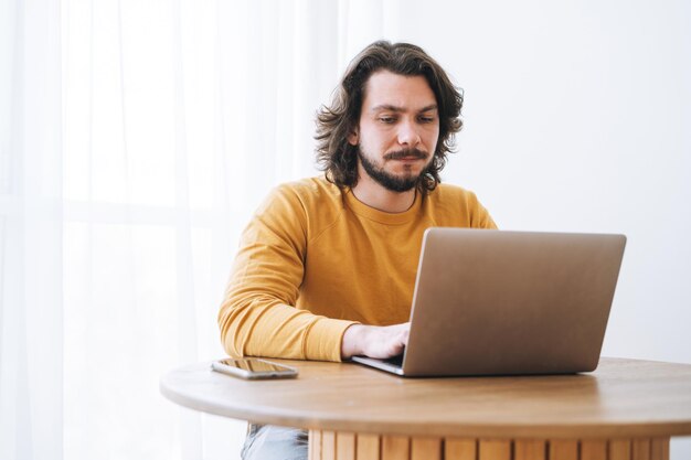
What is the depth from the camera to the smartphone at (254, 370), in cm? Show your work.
Opposite edges: (211, 369), (295, 369)
Physical span parallel to the image plane ≈ 13.6 cm
Apparent span = 295 - 211 = 84 px
Focal length ≈ 780 px
Depth = focal length · physical span / apparent span = 780 · 13.6 / 84 = 126.3 cm
